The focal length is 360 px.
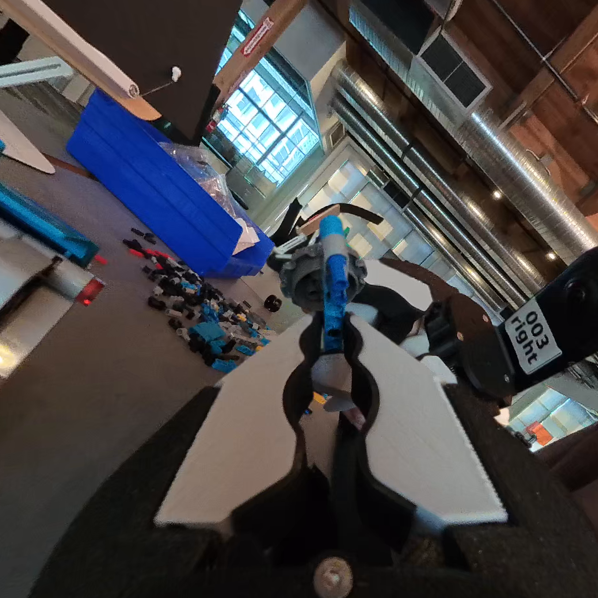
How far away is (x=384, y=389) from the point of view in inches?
3.49

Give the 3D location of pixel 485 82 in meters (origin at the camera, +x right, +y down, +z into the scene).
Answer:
(1.668, -1.830, 3.244)

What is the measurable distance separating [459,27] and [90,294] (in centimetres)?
482.2

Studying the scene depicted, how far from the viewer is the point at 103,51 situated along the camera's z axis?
1.367ft

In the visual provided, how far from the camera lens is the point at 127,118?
1.857 ft

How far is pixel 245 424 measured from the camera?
8.1cm

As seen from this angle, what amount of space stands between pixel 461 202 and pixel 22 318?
18.362 ft

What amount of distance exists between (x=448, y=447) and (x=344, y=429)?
1.357ft

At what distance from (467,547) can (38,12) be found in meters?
0.456

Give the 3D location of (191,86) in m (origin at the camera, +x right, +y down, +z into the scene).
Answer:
(-0.134, -0.270, 0.541)

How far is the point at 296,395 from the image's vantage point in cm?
9.4

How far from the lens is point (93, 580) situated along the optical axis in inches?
2.08

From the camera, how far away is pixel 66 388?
0.715 feet

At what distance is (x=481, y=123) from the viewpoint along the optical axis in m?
3.365

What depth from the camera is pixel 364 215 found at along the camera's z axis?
1.795 meters

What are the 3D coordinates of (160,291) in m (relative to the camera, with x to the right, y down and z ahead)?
(-0.145, -0.001, 0.411)

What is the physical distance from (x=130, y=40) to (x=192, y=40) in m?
0.103
